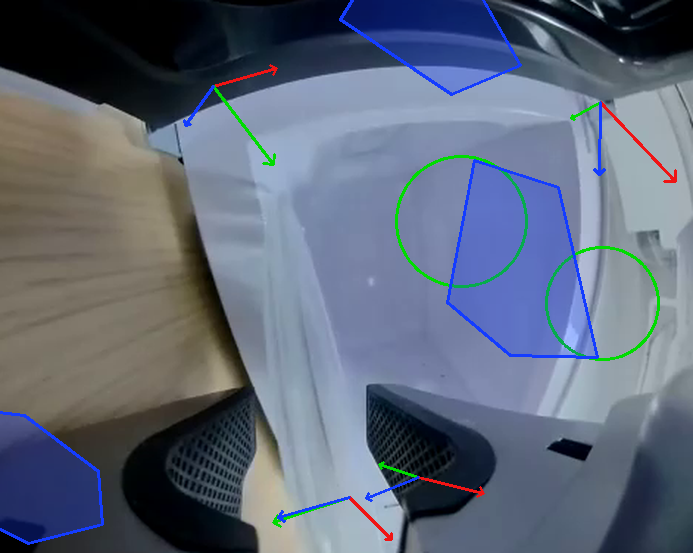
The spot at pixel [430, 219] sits 32cm from the camera.
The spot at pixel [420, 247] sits 36cm from the camera.
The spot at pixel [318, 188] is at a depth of 30cm.
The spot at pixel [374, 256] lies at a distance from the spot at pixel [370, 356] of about 18cm.
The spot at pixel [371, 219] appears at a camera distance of 35cm.
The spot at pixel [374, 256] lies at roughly 37cm from the camera.
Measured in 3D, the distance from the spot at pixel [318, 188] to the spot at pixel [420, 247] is 18cm.
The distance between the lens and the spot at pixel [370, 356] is 39cm.
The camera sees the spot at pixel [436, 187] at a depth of 29cm.
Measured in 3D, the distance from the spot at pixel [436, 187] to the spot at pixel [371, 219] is 11cm.
